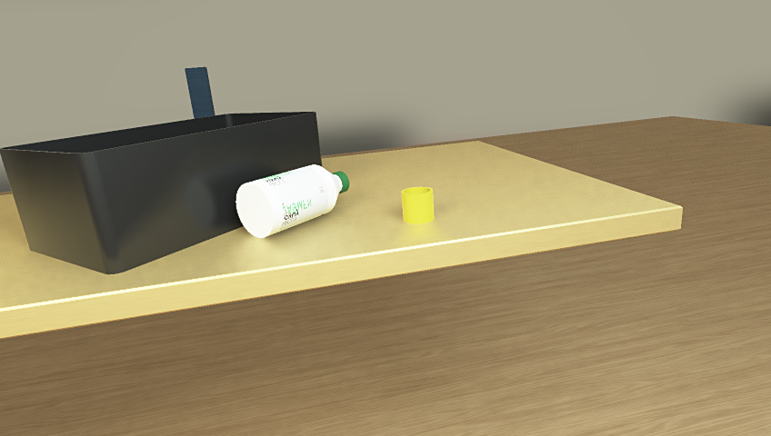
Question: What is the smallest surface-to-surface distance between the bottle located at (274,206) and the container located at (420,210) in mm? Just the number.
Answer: 90

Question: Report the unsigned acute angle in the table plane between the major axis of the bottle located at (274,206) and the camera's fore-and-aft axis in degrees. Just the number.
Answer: 39

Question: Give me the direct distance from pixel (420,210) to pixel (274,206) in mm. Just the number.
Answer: 170

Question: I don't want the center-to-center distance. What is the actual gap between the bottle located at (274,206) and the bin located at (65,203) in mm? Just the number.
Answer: 22

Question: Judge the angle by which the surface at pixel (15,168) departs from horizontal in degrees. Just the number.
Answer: 90

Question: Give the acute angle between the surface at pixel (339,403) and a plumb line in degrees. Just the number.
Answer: 90

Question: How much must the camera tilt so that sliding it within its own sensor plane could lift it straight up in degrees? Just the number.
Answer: 17

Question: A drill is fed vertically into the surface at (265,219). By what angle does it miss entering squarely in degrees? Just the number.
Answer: 90

